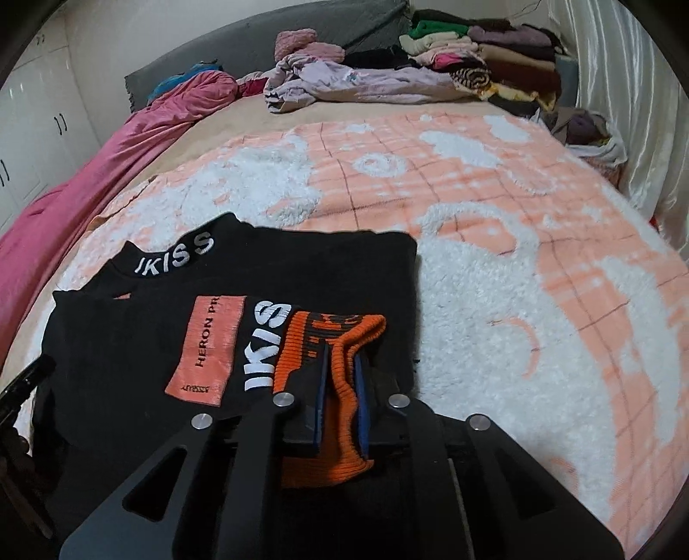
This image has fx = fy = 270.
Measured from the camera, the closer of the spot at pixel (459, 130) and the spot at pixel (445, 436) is the spot at pixel (445, 436).
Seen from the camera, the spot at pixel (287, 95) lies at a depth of 23.1 inches.
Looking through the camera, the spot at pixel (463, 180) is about 9.3 inches away.
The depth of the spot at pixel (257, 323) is 5.3 inches.
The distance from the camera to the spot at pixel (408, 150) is 11.8 inches.
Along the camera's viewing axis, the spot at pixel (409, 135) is 13.5 inches out.
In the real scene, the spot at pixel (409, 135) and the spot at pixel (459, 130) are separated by 3.7 inches, point to point.
